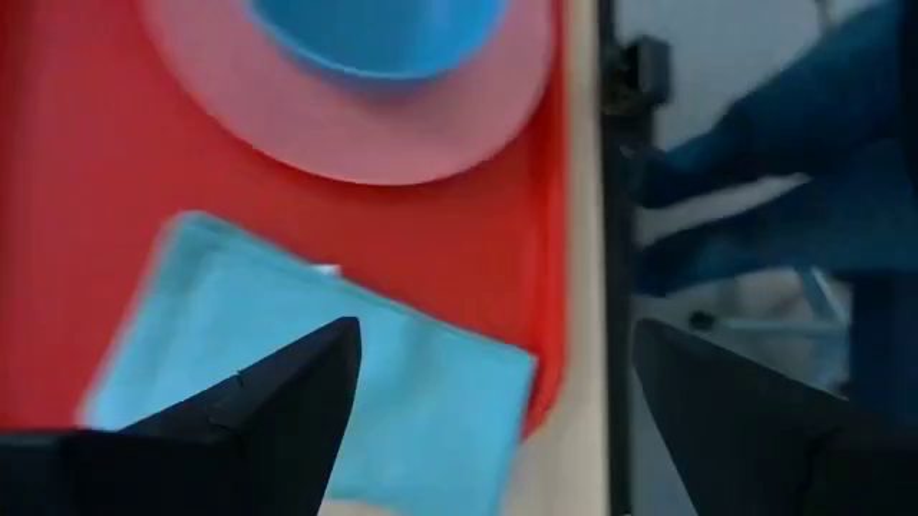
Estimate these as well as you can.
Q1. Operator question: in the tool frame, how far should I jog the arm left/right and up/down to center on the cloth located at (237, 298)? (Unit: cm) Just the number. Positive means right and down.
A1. [-14, 5]

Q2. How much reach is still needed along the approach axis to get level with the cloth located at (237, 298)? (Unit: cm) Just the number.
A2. 14

